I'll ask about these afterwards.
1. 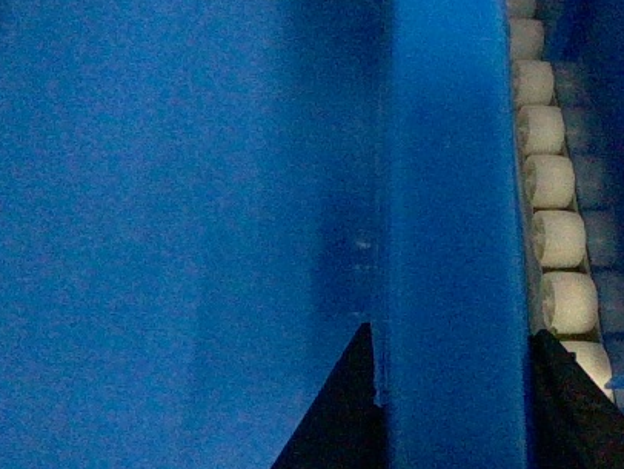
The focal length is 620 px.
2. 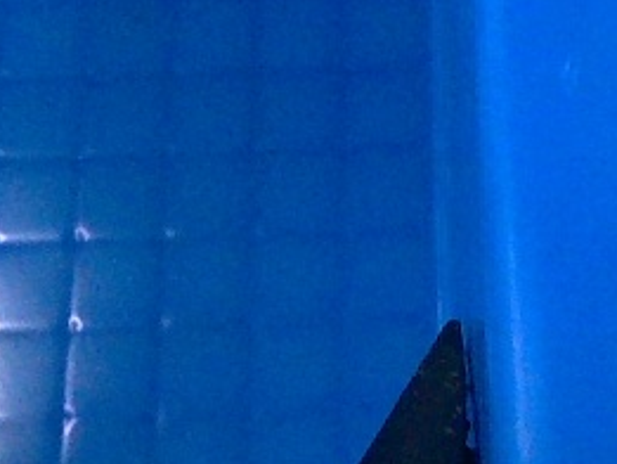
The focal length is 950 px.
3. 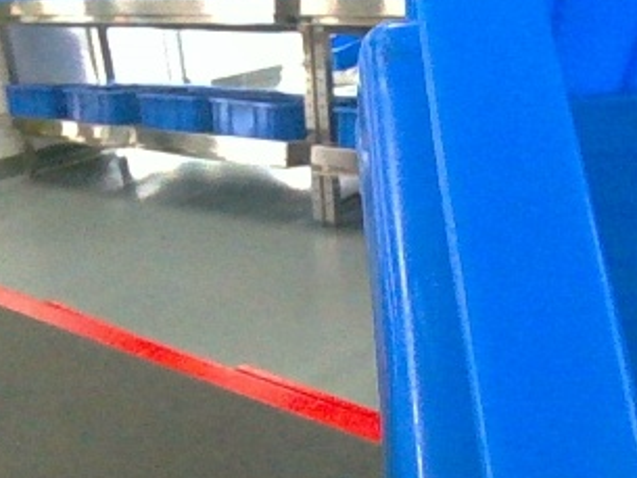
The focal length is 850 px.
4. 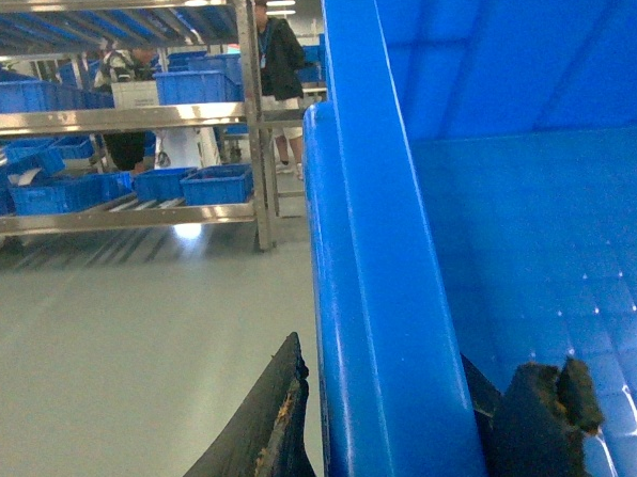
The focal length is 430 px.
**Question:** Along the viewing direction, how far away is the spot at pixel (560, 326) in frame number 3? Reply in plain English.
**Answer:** The z-distance from the camera to the spot at pixel (560, 326) in frame number 3 is 7.7 cm.

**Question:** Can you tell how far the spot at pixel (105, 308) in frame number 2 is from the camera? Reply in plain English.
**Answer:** The picture puts the spot at pixel (105, 308) in frame number 2 at a depth of 23.8 cm.

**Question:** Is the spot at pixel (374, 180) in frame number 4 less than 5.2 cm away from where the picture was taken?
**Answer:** nope

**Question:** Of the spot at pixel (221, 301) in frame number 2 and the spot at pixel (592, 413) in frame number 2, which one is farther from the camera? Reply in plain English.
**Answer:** Of the spot at pixel (592, 413) in frame number 2 and the spot at pixel (221, 301) in frame number 2, the one with the larger depth is the spot at pixel (221, 301) in frame number 2.

